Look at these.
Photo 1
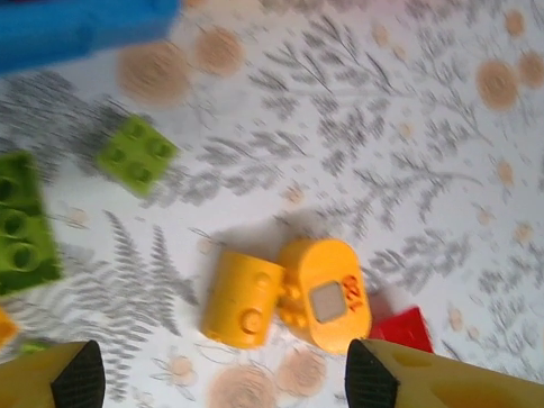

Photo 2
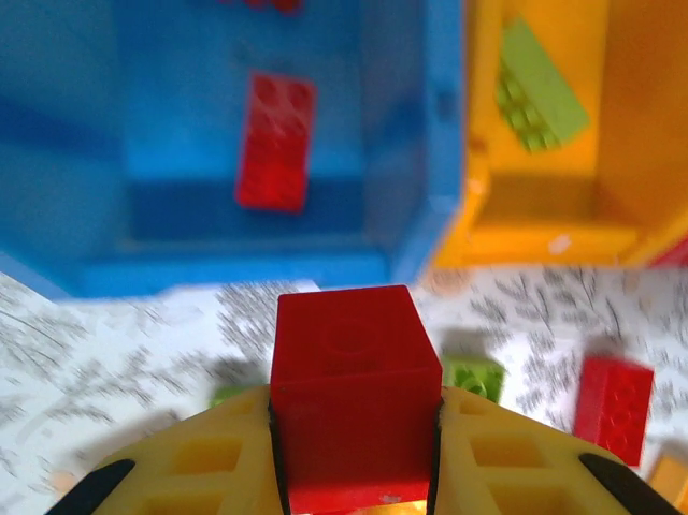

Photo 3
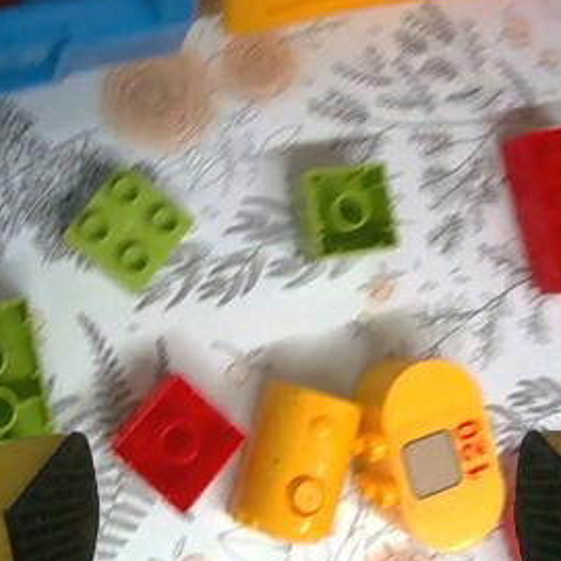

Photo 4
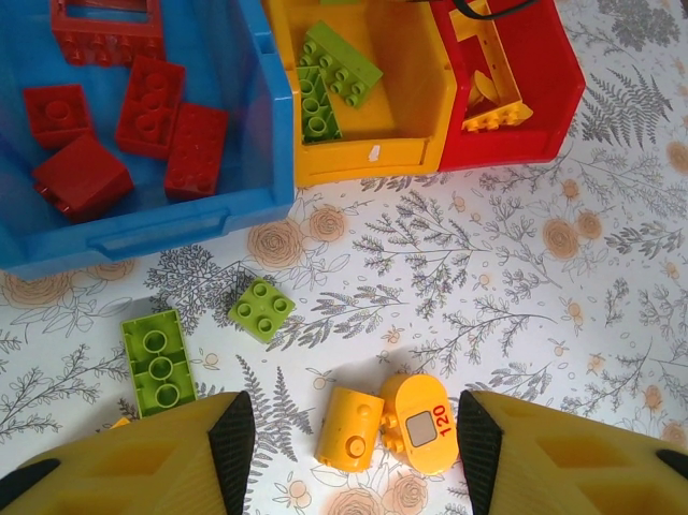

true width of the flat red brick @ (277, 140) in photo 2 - 0.031 metres
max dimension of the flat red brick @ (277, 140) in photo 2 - 0.064 metres
